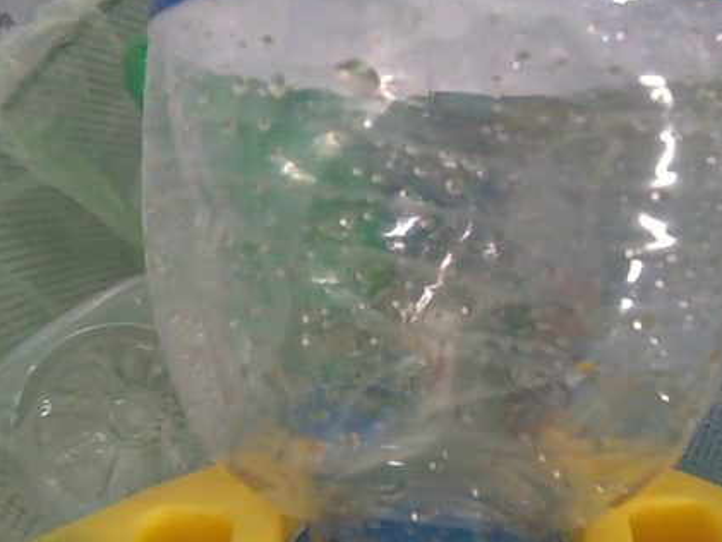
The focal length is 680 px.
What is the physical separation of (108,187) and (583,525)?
20.9cm

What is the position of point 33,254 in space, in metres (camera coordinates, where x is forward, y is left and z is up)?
(0.204, 0.096, 0.005)

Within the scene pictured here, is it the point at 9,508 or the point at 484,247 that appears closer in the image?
the point at 484,247

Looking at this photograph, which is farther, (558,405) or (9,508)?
(9,508)

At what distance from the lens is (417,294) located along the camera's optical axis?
0.182 ft

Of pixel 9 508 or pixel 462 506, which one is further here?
pixel 9 508

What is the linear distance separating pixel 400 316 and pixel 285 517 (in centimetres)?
2.9

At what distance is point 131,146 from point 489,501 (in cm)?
21.6

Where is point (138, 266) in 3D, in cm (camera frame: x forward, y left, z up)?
(25.6, 8.2, 0.2)

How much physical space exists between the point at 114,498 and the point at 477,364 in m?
0.126

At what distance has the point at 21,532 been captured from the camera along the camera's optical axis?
148mm

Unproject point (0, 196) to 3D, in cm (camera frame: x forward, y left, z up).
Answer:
(19.4, 10.0, 2.1)

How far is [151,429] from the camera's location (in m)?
0.156

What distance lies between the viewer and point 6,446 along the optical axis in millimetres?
163

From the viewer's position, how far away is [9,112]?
196 mm

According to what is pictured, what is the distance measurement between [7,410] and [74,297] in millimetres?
62

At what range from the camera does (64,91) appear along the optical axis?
0.687 ft

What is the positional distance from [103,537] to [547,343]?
43 millimetres

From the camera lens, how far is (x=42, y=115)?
204mm

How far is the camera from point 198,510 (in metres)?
0.068

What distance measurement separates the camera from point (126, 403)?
0.156 m
